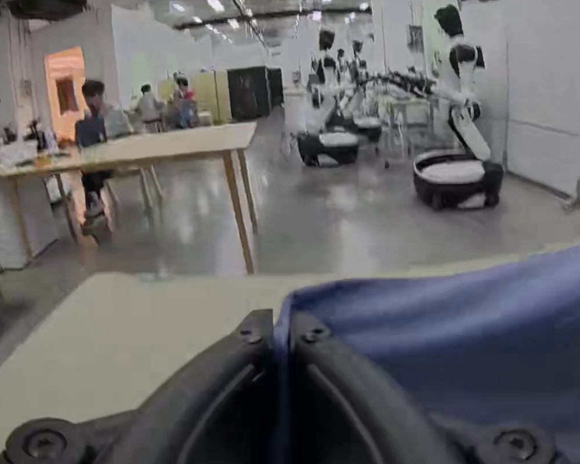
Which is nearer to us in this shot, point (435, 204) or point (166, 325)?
Point (166, 325)

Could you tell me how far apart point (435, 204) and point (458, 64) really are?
Roughly 1.05m

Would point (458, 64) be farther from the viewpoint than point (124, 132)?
Nope

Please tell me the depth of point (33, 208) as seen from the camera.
Roughly 1.97m

